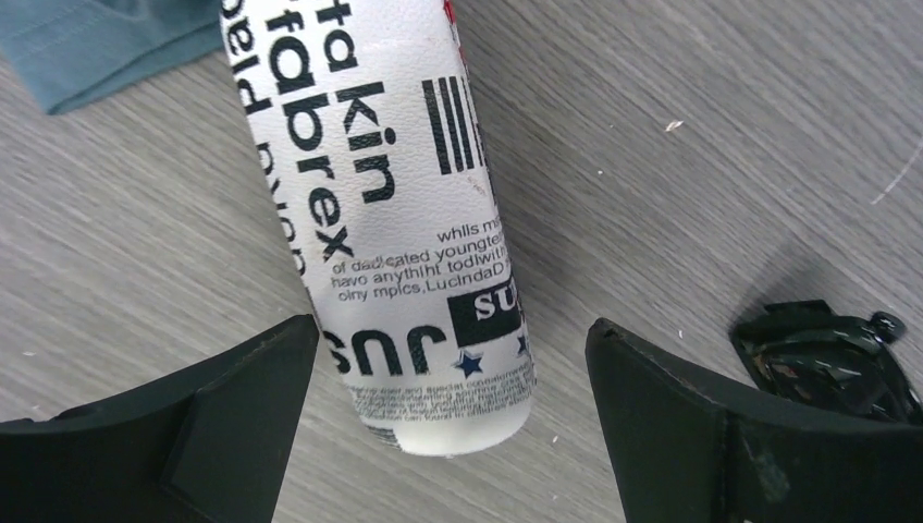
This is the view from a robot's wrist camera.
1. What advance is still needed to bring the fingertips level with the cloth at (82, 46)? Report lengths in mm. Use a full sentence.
Depth-wise, along the approach, the cloth at (82, 46) lies in front of the fingers by 57 mm.
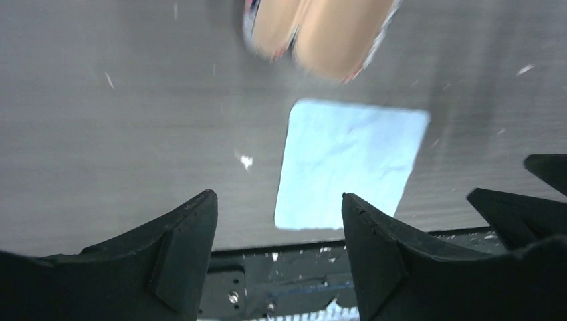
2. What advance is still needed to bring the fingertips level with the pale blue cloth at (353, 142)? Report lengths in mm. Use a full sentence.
Depth-wise, along the approach, the pale blue cloth at (353, 142) lies in front of the fingers by 108 mm.
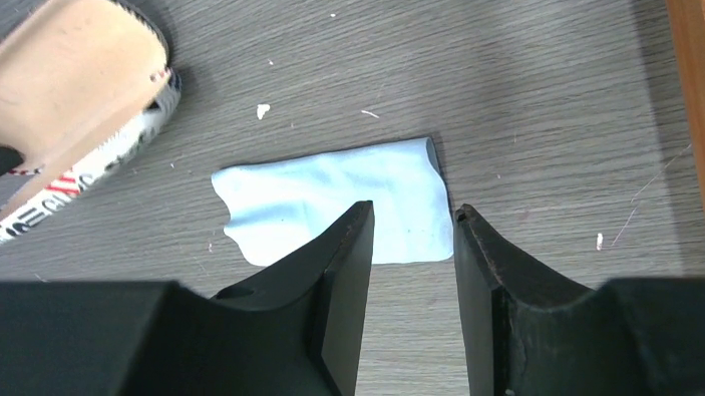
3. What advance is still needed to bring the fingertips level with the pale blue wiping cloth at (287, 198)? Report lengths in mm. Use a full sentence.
Depth-wise, along the approach, the pale blue wiping cloth at (287, 198) lies in front of the fingers by 59 mm.
